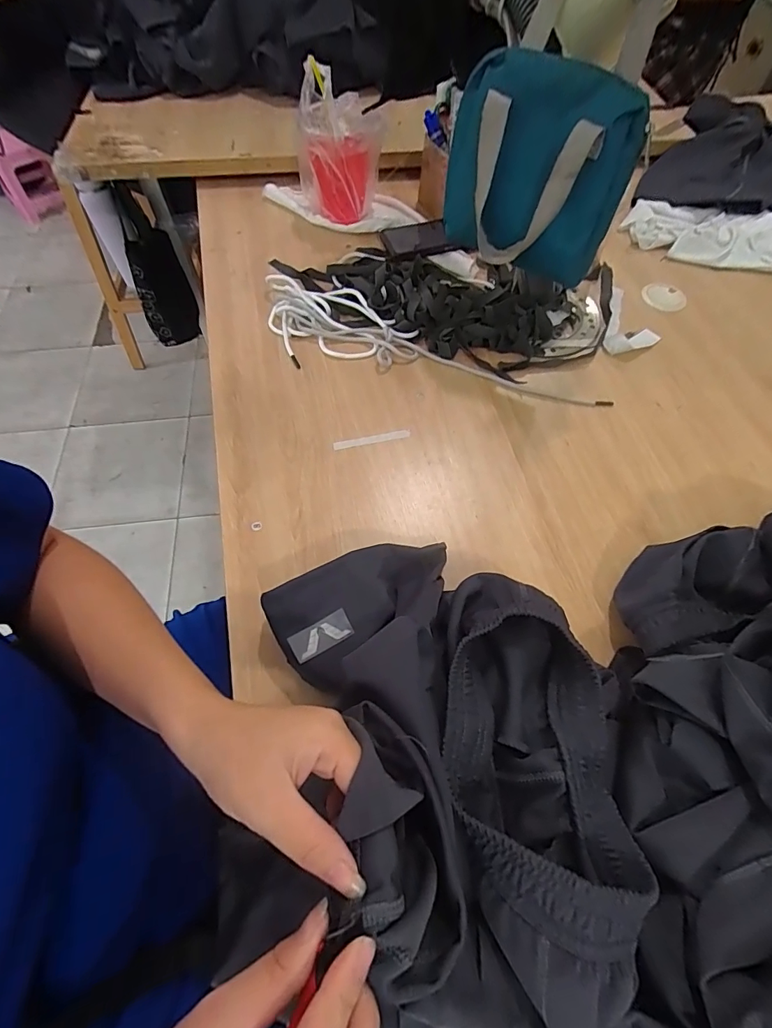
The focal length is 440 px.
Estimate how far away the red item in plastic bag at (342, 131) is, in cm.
71.5
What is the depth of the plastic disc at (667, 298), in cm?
69.2
